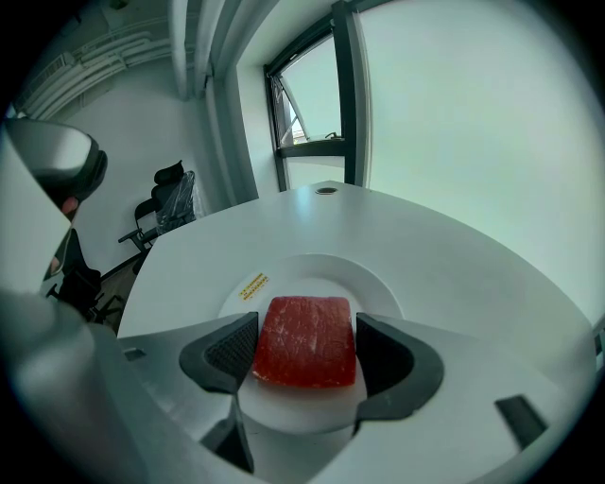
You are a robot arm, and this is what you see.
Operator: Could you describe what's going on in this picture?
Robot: A gripper with dark, padded jaws is positioned around a reddish block over a white plate on a pale table. Behind it are a window that's partly open, a large frosted pane and a black office chair near a white wall. Pipes run along the ceiling and down the wall.
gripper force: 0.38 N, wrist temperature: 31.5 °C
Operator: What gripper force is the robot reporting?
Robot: The gripper force reading is 0.38 N.
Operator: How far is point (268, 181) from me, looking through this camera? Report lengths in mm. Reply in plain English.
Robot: Looks like 1358 mm.
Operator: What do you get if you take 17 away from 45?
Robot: Taking 17 away from 45 leaves 28.
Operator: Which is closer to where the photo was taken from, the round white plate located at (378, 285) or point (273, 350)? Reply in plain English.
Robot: Point (273, 350), I think.
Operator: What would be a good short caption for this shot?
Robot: Gripper closing in on a red block
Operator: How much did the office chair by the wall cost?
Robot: I can't tell what the chair cost from a photo.
